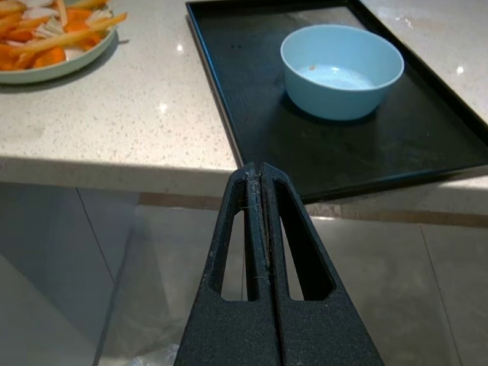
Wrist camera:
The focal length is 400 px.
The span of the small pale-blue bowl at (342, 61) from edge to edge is 4.6 in.
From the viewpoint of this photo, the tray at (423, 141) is 15.2 in away.
